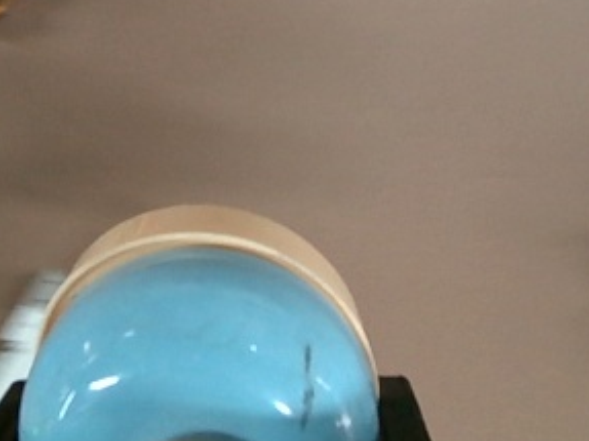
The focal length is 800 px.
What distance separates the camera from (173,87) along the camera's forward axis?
1.126 feet

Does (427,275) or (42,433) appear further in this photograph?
(427,275)

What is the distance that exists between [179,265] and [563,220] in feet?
0.941

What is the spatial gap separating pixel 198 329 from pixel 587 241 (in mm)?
302

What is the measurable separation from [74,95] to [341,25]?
0.121 meters

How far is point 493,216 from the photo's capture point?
37.4 centimetres

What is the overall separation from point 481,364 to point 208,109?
0.186 meters

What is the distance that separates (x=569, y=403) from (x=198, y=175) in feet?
0.725

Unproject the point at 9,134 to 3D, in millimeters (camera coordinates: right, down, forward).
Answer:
(-128, -39, 349)

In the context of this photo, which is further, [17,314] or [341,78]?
[17,314]

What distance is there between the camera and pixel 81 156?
355 mm

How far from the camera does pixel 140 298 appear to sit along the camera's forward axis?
0.124 meters

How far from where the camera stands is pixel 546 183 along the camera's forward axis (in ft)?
1.208

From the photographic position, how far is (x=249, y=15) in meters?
0.332

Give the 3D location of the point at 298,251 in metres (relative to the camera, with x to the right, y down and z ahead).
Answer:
(0.001, 0.005, 0.140)

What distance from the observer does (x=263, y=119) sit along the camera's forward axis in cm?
35.1

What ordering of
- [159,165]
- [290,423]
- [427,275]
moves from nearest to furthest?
[290,423] < [159,165] < [427,275]

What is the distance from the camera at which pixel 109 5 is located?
12.88 inches

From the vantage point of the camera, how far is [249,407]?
11.8 centimetres

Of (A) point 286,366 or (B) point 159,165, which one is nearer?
(A) point 286,366

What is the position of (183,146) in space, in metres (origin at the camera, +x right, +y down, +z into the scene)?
(-0.050, -0.033, 0.355)

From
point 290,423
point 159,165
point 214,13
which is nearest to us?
point 290,423

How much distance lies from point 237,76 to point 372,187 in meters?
0.080
